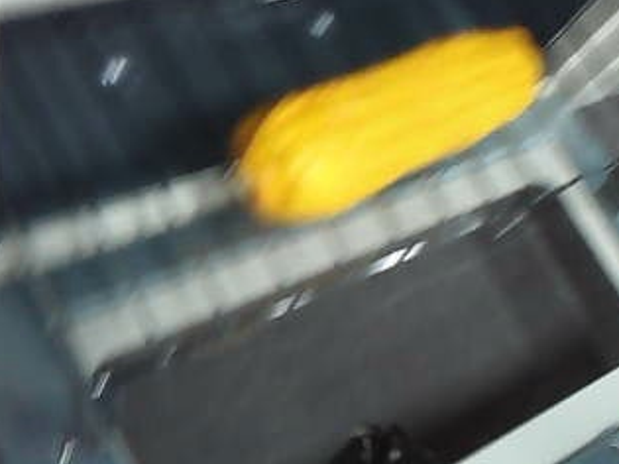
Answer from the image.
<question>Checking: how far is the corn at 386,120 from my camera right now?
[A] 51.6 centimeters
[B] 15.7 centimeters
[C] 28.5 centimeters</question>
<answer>C</answer>
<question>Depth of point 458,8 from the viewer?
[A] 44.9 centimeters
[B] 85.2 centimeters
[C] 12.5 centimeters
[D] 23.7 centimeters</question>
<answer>A</answer>
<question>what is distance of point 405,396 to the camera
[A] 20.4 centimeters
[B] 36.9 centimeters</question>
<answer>B</answer>
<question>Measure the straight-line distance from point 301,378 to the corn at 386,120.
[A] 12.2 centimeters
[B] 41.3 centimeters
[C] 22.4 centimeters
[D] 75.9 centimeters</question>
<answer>A</answer>
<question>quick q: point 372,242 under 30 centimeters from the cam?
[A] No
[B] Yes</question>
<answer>A</answer>
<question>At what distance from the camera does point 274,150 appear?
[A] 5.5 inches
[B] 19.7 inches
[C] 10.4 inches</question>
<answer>C</answer>
